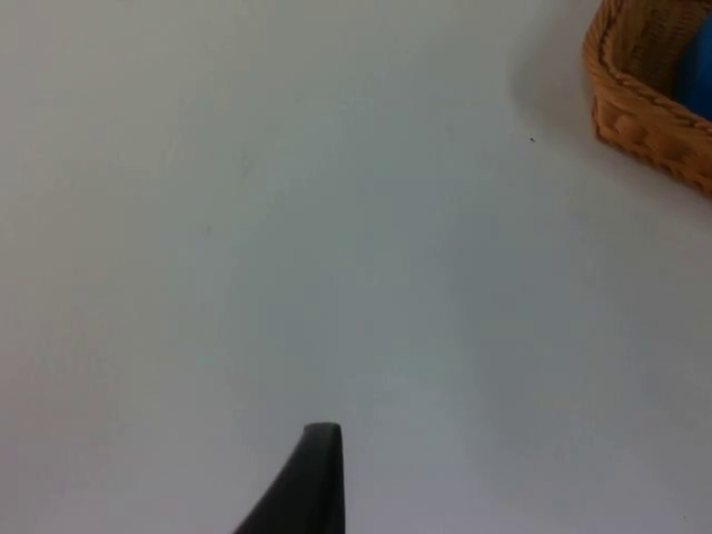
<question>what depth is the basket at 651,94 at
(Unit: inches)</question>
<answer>The depth is 15.0in.</answer>
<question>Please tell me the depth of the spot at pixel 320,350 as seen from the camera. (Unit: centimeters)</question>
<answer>The depth is 38.0cm.</answer>
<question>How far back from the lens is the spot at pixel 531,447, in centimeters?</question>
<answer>About 36.8cm.</answer>
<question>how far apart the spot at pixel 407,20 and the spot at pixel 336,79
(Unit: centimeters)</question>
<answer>~7.3cm</answer>
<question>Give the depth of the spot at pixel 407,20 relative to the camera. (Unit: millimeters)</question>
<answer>480mm.</answer>
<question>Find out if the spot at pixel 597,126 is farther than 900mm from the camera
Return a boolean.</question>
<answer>False</answer>
